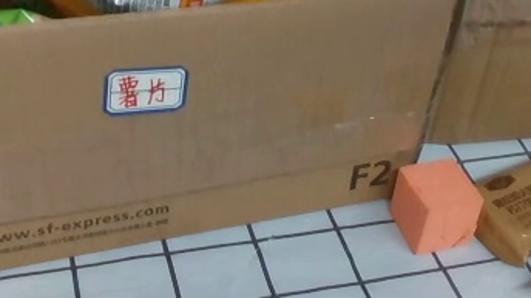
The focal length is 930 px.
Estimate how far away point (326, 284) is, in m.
0.498
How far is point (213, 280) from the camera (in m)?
0.490
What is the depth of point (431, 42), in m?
0.481
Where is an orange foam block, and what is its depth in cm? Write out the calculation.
Pixel: (437, 204)
Opposite edges: (392, 212), (482, 199)
Size in pixels = √((482 − 392)² + (212 − 199)²) = 91 px
True size ≈ 5.1 cm
Depth = focal length × true size ÷ size in pixels = 930 × 5.1 ÷ 91 = 52.1 cm
